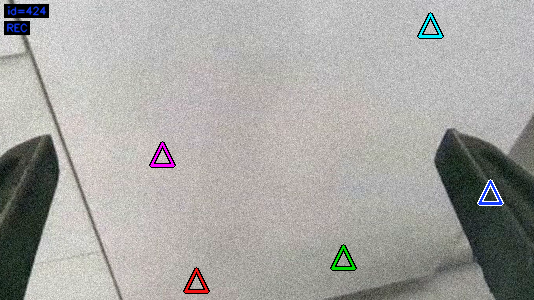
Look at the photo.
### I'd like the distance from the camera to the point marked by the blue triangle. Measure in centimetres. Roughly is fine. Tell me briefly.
Close to 11 cm.

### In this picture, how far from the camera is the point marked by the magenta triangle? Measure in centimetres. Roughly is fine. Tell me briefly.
The point marked by the magenta triangle sits about 34 cm away.

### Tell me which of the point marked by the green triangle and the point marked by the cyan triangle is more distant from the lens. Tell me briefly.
The point marked by the green triangle, it's more distant.

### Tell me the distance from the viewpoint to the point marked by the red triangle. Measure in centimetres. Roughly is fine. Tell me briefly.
50 cm.

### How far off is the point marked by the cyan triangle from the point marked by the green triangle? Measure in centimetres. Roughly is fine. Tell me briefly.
approx 30 cm

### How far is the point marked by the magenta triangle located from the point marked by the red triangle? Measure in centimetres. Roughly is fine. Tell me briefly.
My estimate is 20 cm.

